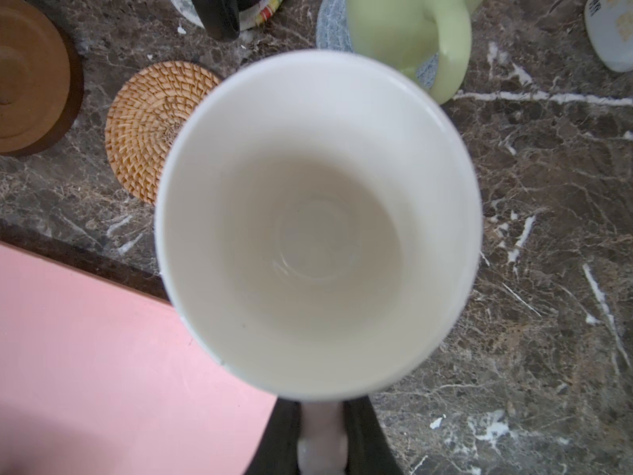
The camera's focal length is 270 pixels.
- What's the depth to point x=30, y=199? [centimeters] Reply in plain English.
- The distance from the camera to point x=30, y=199 is 21.5 centimetres.
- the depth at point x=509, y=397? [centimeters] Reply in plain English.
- Measured from the camera, point x=509, y=397 is 20.8 centimetres away.
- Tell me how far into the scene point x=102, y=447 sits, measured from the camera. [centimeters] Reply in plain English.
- Seen from the camera, point x=102, y=447 lies at a depth of 21.4 centimetres.
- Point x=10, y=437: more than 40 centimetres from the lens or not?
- No.
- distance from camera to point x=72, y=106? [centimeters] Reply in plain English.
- Seen from the camera, point x=72, y=106 lies at a depth of 20.8 centimetres.
